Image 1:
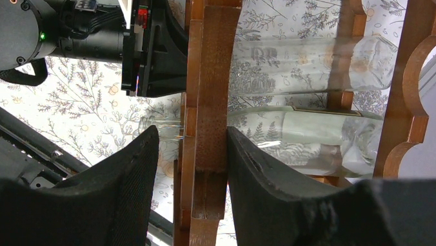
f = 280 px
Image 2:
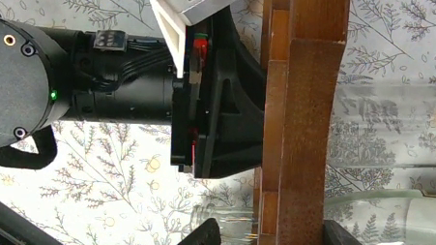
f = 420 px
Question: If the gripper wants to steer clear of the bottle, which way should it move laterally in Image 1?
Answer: Left.

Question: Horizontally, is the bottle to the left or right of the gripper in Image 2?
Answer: Right.

